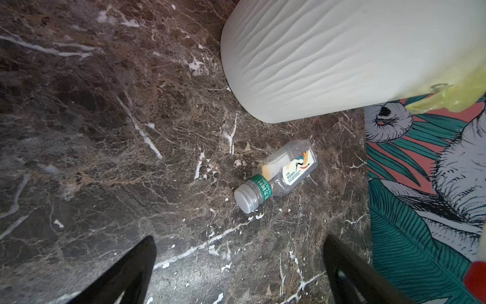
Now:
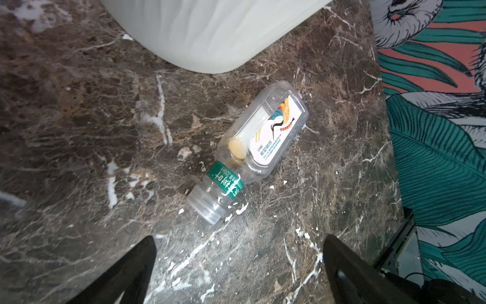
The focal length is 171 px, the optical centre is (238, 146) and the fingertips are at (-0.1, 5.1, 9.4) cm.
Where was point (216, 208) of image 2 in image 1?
[255, 202]
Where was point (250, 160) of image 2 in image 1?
[280, 178]
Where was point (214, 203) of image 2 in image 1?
[255, 197]
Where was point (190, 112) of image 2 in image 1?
[246, 140]
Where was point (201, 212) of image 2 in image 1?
[246, 201]
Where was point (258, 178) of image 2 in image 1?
[279, 195]
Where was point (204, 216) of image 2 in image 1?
[245, 205]
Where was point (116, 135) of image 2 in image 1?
[209, 138]
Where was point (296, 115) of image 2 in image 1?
[311, 162]
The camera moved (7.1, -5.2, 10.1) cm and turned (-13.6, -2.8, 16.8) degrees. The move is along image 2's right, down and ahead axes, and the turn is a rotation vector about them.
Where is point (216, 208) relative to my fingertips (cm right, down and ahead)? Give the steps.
In image 1: (255, 202)
Lens distortion: small
Without the rotation = (255, 202) rotated by (13.6, 2.8, -16.8) degrees = (272, 152)
Shift in x = 272 - 216 = 56 px
Pixels from centre = 272 - 238 = 34 px
Depth = (focal length * move right - pixels from centre * move ahead) / shift = (171 * 7.1 - 34 * 10.1) / 56 = (1214.1 - 343.4) / 56 = 870.7 / 56 = 15.5 cm
Right of the camera ~ -2.0 cm
Down from the camera ~ 5.3 cm
From the fingertips = (right, down, depth) - fingertips = (-2.0, 5.3, 15.5) - (-0.1, 5.1, 9.4) = (-1.9, 0.2, 6.1) cm
Between the fingers? no
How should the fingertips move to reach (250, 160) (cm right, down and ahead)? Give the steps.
In image 1: (280, 178)
Lens distortion: small
Without the rotation = (280, 178) rotated by (13.6, 2.8, -16.8) degrees = (290, 123)
Shift in x = 290 - 250 = 40 px
Pixels from centre = 290 - 238 = 52 px
Depth = (focal length * move right - pixels from centre * move ahead) / shift = (171 * 7.1 - 52 * 10.1) / 40 = (1214.1 - 525.2) / 40 = 688.9 / 40 = 17.2 cm
Right of the camera ~ 1.2 cm
Down from the camera ~ 1.2 cm
From the fingertips = (right, down, depth) - fingertips = (1.2, 1.2, 17.2) - (-0.1, 5.1, 9.4) = (1.3, -3.9, 7.8) cm
Between the fingers? no
